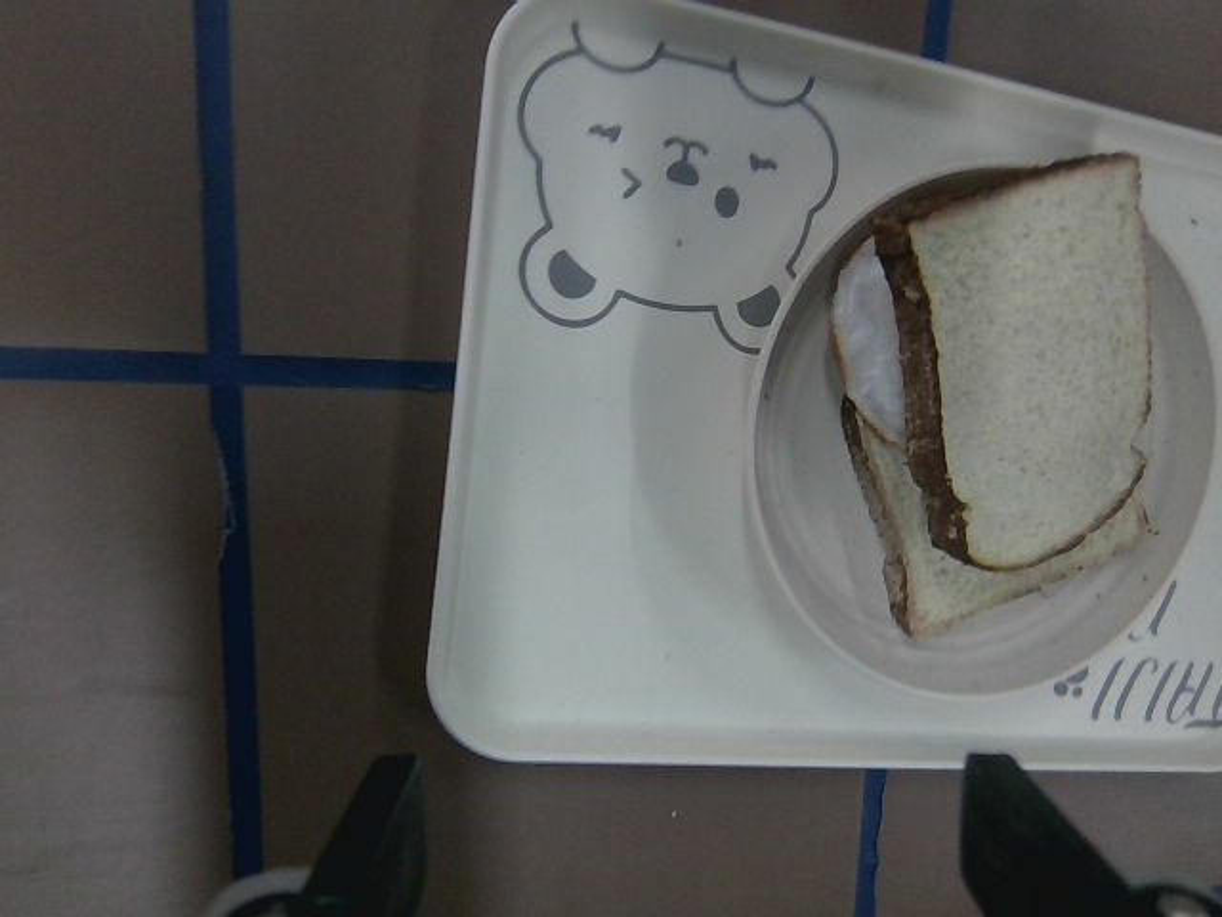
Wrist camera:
longest side of the bread seen at (x=1016, y=281) (cm):
13.2
the plate seen at (x=808, y=507) z-depth (cm):
34.0
the bread seen at (x=1016, y=281) range from camera (cm):
28.5
